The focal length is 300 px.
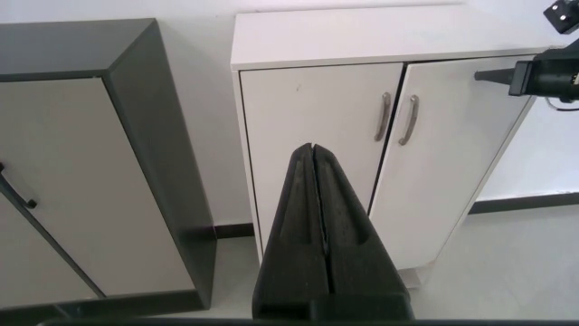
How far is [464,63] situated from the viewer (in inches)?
18.44

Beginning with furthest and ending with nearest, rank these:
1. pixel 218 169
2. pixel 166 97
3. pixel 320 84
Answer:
1. pixel 218 169
2. pixel 166 97
3. pixel 320 84

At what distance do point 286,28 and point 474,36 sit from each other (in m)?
0.334

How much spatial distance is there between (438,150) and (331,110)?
251 mm

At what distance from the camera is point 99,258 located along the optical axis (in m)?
0.678

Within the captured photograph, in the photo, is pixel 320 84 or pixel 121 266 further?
pixel 121 266

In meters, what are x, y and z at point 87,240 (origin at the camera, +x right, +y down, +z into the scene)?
(-0.440, 0.158, 0.636)

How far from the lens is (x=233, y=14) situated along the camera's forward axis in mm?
627

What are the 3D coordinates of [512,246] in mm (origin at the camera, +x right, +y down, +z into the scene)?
(822, 289, 1067)

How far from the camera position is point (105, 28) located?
1.840 ft

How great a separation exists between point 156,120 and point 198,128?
208 millimetres

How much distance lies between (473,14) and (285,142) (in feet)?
1.593

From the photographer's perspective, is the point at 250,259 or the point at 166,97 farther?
the point at 250,259

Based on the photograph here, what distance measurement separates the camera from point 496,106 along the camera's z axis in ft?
1.735

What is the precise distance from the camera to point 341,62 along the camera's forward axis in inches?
17.47

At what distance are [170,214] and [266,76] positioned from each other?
14.72 inches

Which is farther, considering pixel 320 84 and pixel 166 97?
pixel 166 97

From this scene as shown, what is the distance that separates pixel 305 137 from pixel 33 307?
2.889ft

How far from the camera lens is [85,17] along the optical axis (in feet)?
1.972

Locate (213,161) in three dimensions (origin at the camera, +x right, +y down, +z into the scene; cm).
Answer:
(-22.1, -1.9, 86.9)

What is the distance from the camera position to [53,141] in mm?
476

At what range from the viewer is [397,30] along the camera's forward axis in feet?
1.748

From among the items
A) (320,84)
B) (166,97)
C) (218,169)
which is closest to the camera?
(320,84)
